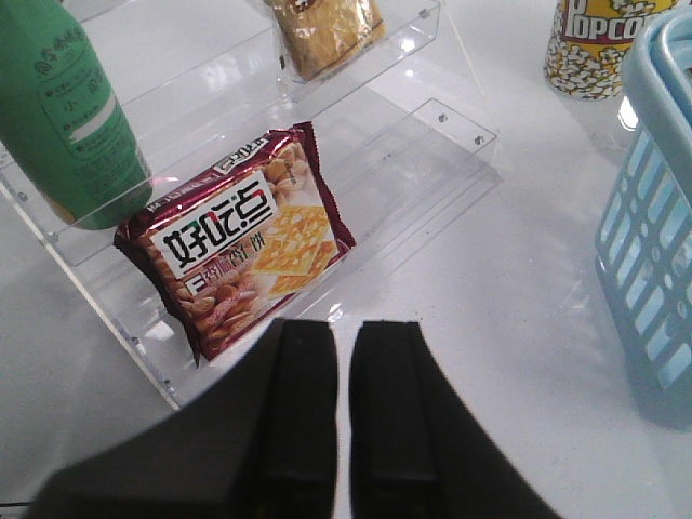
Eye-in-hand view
point (253, 161) or point (572, 203) in front = point (253, 161)
larger camera distance point (117, 134) or point (130, 414) = point (130, 414)
distance point (572, 203) to point (642, 60) = 20 cm
point (642, 60) observed depth = 29 cm
camera-nearest of point (204, 71) and point (348, 325) = point (348, 325)
point (253, 161) to point (348, 325) dist = 15 cm
